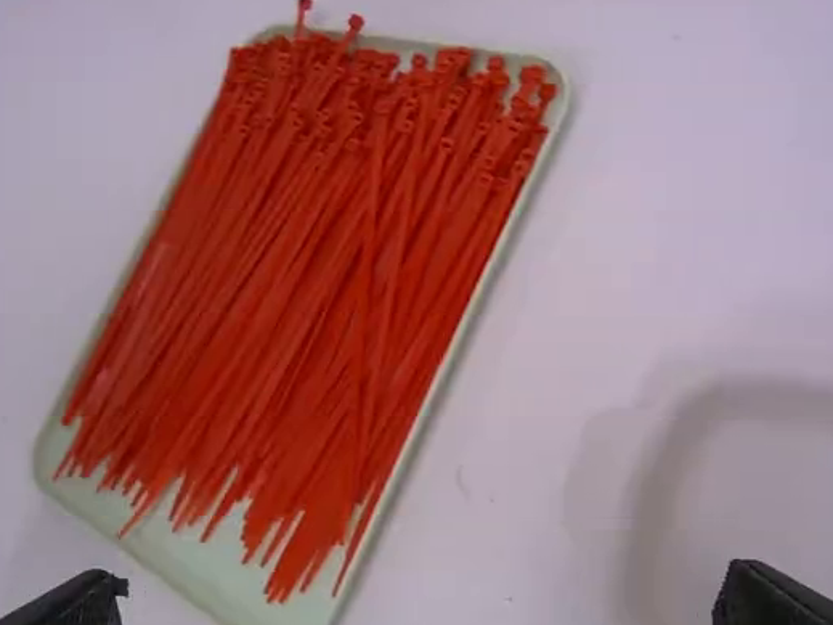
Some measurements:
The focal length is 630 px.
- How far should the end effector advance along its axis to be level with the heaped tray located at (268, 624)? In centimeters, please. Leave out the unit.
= 18.1
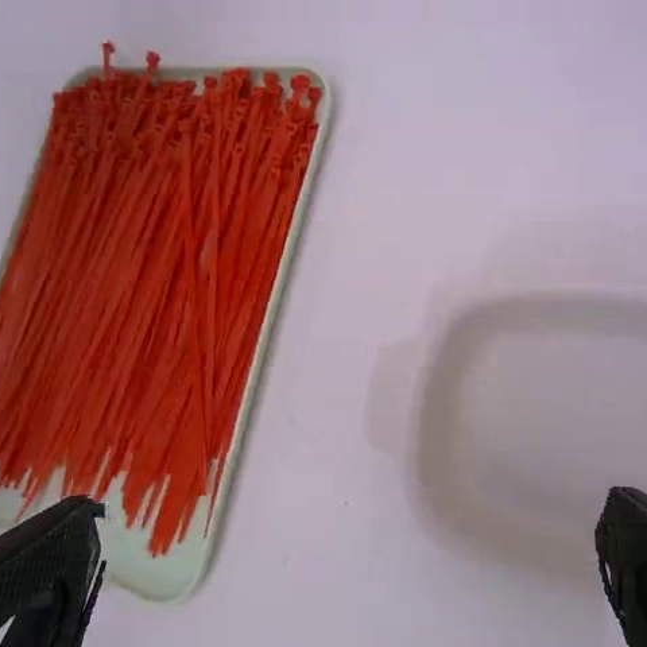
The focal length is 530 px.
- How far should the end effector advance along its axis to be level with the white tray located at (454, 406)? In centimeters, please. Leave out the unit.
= 18.5
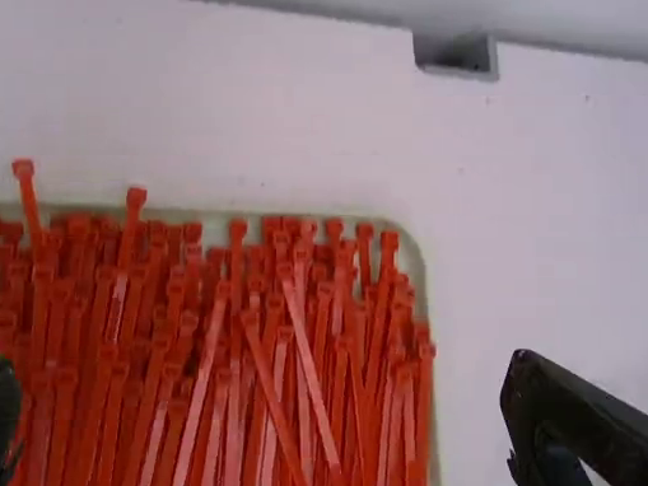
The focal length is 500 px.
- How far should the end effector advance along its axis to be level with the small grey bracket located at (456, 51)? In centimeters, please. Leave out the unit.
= 31.7
